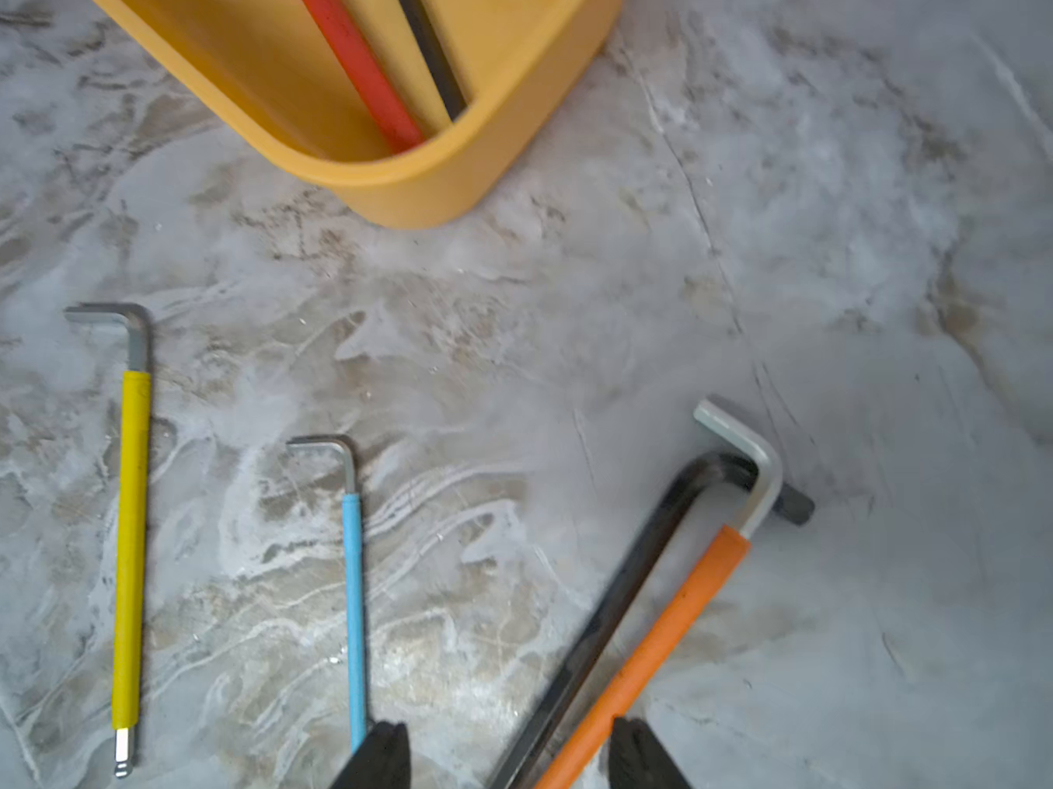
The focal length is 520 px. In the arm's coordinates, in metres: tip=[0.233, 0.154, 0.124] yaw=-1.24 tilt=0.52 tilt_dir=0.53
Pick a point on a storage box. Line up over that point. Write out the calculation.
Storage box: pixel (447, 171)
Where the gripper would land: (547, 598)
Gap right in the image ≈ -0.028 m
Gap up in the image ≈ 0.131 m
Image right, in the arm's axes = (cos(yaw), sin(yaw)) = (cos(-1.24), sin(-1.24)) = (0.325, -0.946)
Image up, in the arm's axes = (-sin(yaw), cos(yaw)) = (0.946, 0.325)
Move = gap right * image right + gap up * image up = -0.028 * (0.325, -0.946) + 0.131 * (0.946, 0.325) = (0.115, 0.069) m
Goal = tip + move = (0.233, 0.154) + (0.115, 0.069) = (0.348, 0.223) m
Length of the move = sqrt(0.115^2 + 0.069^2) = 0.134 m
Lined up to begin with (within 0.02 m)? 0.134 >= 0.02, so no
